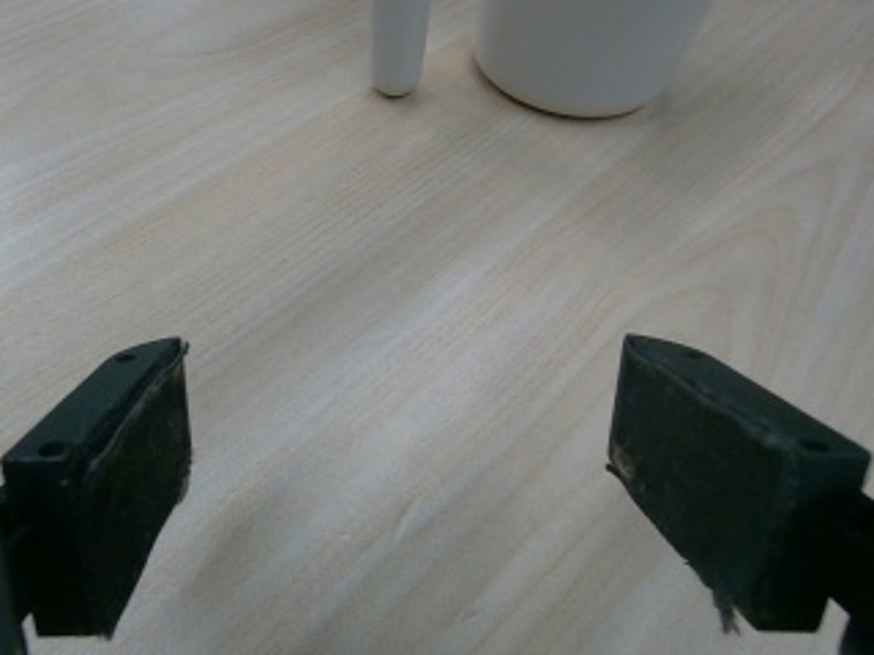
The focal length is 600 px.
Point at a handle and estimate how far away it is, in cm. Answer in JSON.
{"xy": [397, 28], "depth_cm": 18.2}
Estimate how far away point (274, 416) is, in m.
0.137
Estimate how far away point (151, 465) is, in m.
0.083
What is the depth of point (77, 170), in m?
0.181
